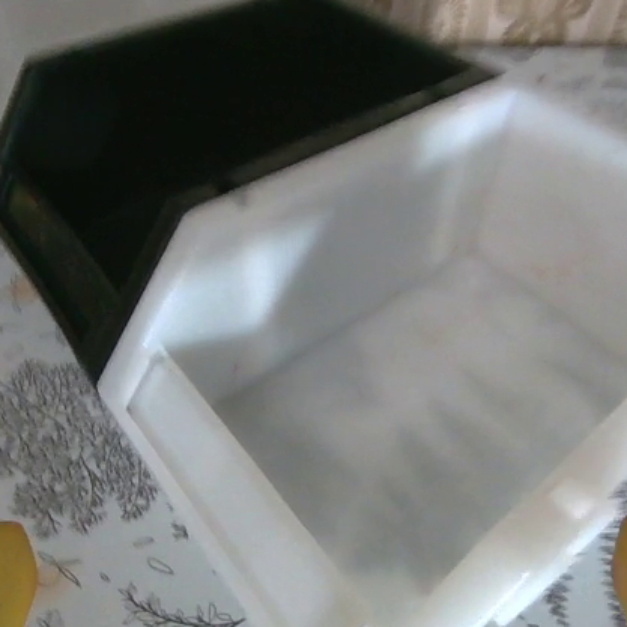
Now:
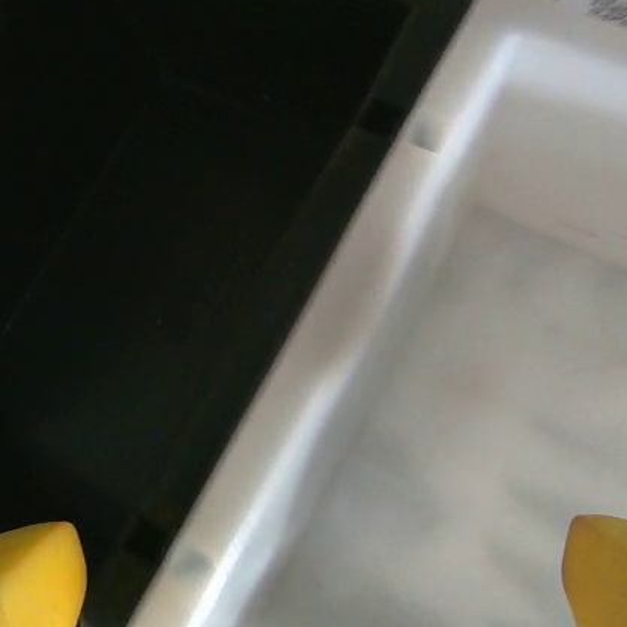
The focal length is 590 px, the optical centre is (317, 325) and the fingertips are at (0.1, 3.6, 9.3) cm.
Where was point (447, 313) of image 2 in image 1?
[430, 295]
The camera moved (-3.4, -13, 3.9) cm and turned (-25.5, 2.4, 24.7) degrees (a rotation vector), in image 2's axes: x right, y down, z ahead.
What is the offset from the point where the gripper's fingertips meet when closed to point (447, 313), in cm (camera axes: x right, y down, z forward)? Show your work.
Same point in image 1: (430, 295)
Lens distortion: small
With the camera's turn undone = (430, 295) rotated by (25.5, -2.4, -24.7) degrees = (332, -33)
Shift in y = -33 - 313 = -346 px
Pixels from centre = -33 - 325 = -358 px
Depth = (focal length * move down - pixels from centre * move ahead) / shift = (590 * (-13) - (-358) * 3.9) / (-346) = (-7670 - (-1396.2)) / (-346) = -6273.8 / (-346) = 18.1 cm
Right of the camera = (x - centre x) * depth / focal length = (447 - 317) * 18.1 / 590 = 4.0 cm
Down from the camera = (y - centre y) * depth / focal length = (313 - 325) * 18.1 / 590 = -0.4 cm
From the fingertips = (right, down, depth) - fingertips = (4.0, -0.4, 18.1) - (0.1, 3.6, 9.3) = (3.9, -4.0, 8.8) cm
Is that point where the fingertips would close? no
